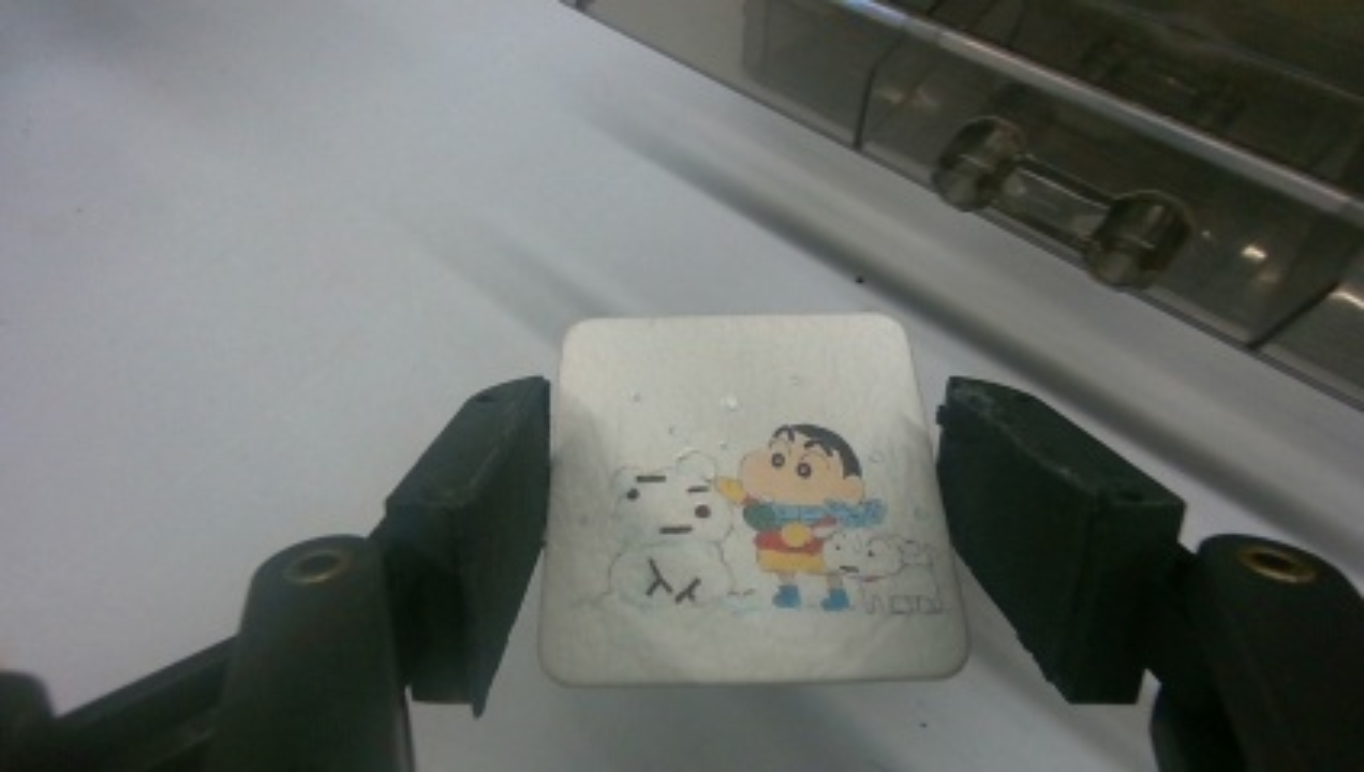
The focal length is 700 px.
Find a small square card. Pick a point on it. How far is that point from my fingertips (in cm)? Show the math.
Where the fingertips would meet: pixel (736, 426), depth ≈ 11.2 cm
Small square card: pixel (751, 551), depth ≈ 8.4 cm
Forward = object depth − fingertip depth = 8.4 − 11.2 = -2.8 cm
Right of the fingertips ≈ 0.0 cm
Down from the fingertips ≈ 1.3 cm
Straight-line distance = √(forward² + right² + down²) = √((-2.8)² + 0.0² + 1.3²) = 3.1 cm
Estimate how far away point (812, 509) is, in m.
0.086
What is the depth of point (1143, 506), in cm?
6.4
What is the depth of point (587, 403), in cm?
9.4
